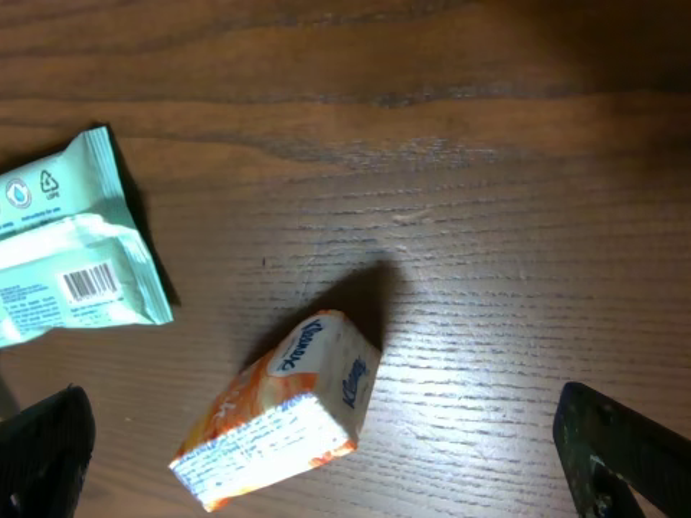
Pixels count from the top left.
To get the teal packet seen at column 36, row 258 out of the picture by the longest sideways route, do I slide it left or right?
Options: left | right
right

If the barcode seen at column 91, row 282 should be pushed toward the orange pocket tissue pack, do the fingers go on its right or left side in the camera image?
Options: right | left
left

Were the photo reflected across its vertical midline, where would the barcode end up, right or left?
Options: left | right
right

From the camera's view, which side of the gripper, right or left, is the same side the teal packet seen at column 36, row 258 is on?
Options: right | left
left

